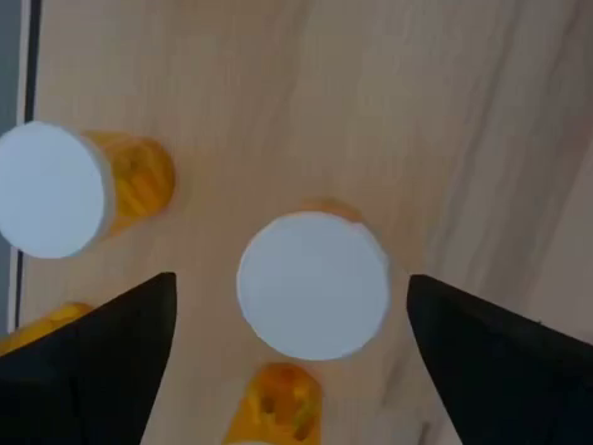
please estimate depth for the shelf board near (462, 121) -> About 20.7 centimeters from the camera.
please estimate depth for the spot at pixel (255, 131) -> About 17.6 centimeters from the camera.
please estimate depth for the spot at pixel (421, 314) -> About 10.3 centimeters from the camera.
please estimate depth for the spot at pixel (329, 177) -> About 17.6 centimeters from the camera.
